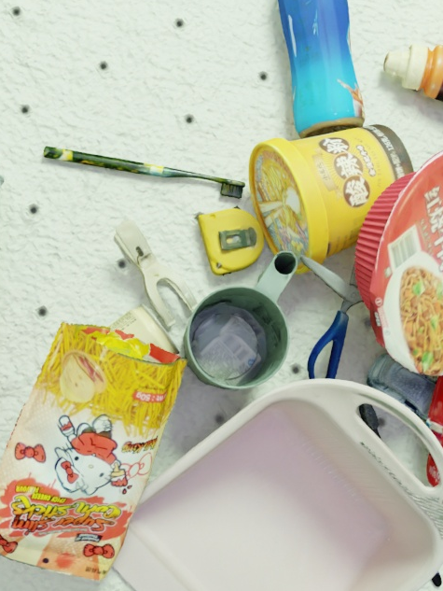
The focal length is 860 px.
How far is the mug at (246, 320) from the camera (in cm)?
73.6
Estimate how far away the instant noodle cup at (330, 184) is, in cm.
75.5
